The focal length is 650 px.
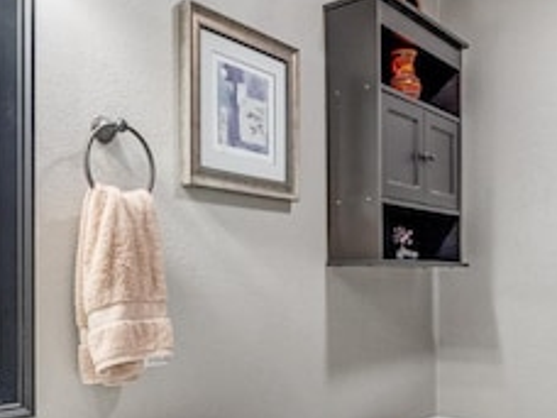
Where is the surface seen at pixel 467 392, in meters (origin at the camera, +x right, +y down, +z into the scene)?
(0.66, 0.65, 2.22)

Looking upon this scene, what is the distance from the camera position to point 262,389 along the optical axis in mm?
1592

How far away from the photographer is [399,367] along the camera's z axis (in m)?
2.10

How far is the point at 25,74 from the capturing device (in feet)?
3.90

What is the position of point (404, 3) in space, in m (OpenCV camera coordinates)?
(0.35, -0.56, 1.93)

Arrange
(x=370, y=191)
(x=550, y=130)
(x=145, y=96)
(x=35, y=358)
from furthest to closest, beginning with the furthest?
1. (x=550, y=130)
2. (x=370, y=191)
3. (x=145, y=96)
4. (x=35, y=358)

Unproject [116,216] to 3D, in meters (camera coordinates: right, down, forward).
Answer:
(-0.29, 0.02, 1.19)

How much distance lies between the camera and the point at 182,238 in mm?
1440

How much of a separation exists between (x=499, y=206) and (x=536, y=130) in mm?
267

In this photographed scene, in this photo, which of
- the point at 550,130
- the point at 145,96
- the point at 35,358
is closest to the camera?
the point at 35,358

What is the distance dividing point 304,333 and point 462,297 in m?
0.79

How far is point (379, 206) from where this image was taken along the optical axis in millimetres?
1781

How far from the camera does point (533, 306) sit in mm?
2126

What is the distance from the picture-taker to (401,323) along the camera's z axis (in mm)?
2135

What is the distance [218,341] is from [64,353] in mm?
401

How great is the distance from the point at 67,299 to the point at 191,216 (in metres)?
0.36

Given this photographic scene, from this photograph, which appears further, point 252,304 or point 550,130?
point 550,130

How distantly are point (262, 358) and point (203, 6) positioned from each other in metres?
0.84

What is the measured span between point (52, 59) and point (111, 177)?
0.23 metres

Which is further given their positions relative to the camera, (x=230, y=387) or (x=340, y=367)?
(x=340, y=367)

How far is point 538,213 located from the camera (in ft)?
7.07

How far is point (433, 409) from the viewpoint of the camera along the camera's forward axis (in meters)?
2.26

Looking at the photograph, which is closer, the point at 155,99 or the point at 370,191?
the point at 155,99
